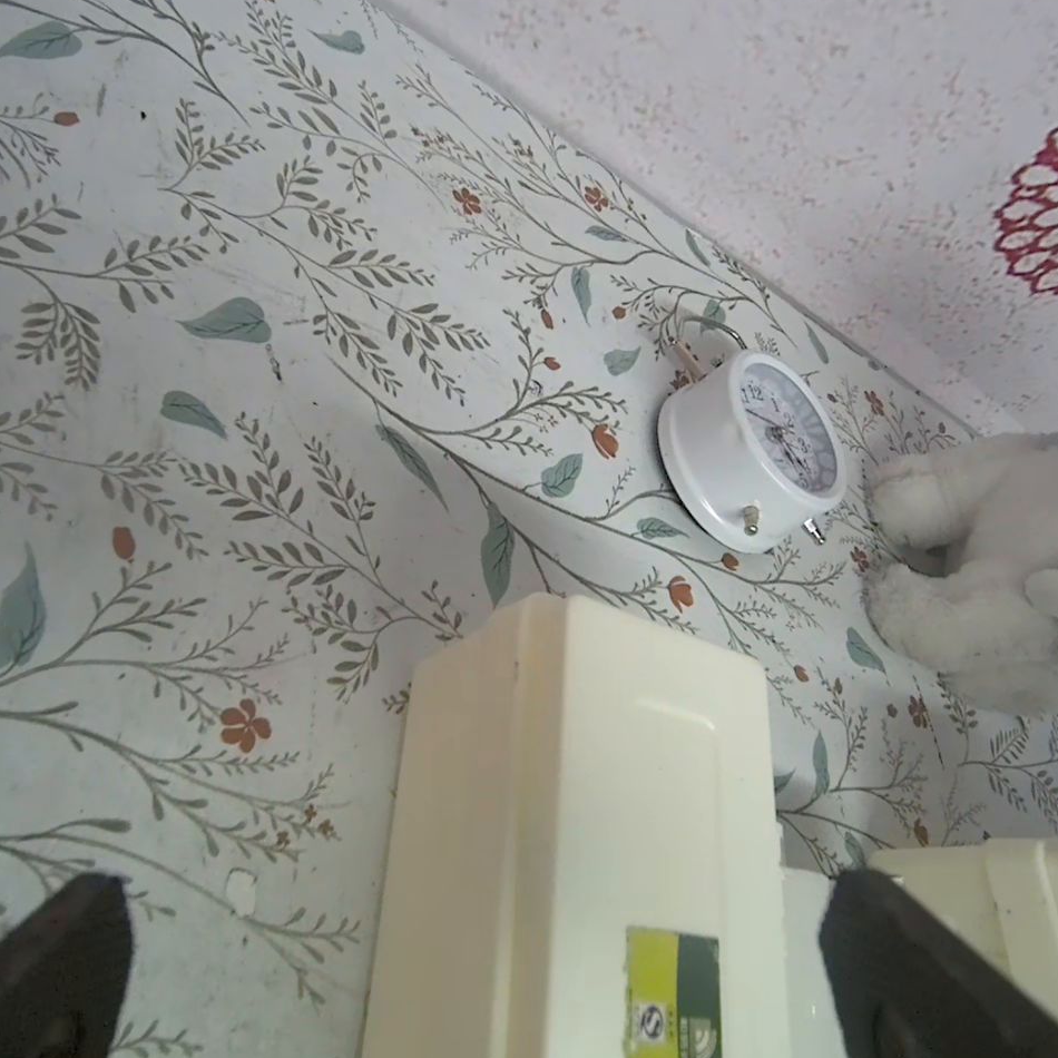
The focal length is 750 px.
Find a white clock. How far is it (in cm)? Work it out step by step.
Location: (753, 452)
Edge pixels: (710, 371), (791, 531)
Apparent span = √((791 - 710)² + (531 - 371)²) = 179 px
Real span ≈ 8.2 cm
Depth = focal length × real span / apparent span = 750 × 8.2 / 179 = 34.4 cm
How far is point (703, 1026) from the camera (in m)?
0.17
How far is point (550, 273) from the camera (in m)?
0.39
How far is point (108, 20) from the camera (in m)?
0.30
